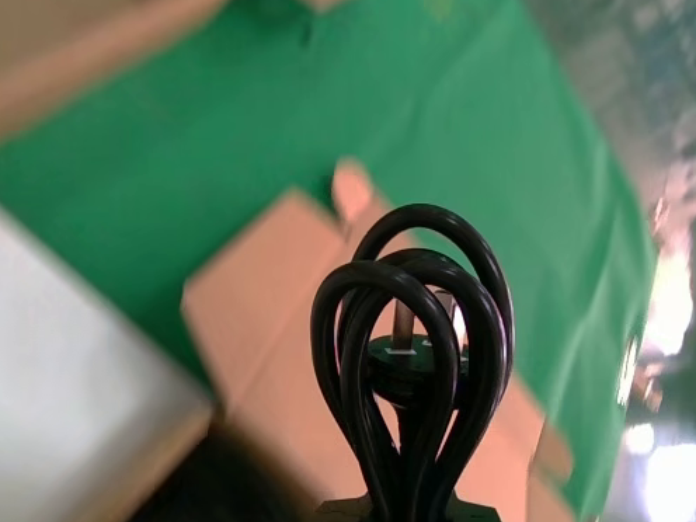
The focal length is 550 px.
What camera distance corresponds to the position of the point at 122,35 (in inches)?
10.13

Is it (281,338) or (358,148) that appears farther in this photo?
(358,148)

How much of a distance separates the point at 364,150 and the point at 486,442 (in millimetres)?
229

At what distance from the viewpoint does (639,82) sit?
3.245m

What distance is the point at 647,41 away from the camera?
3.553 metres

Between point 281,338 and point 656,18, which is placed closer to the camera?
point 281,338

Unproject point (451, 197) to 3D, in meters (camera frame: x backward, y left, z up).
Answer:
(-0.462, -0.087, 0.053)

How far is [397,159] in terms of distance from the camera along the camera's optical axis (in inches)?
17.00

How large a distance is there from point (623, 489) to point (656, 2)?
3471mm

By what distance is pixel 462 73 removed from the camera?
1.718 ft

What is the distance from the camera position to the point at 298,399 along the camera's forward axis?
0.858 ft

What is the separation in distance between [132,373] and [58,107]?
0.449ft

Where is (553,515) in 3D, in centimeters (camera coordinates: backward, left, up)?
(-39.3, -15.4, -19.1)

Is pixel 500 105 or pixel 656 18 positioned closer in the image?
pixel 500 105

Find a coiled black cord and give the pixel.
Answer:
(416, 327)

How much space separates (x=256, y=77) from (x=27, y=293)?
0.197m

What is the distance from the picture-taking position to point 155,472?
0.206 m

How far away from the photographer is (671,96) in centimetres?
358.4
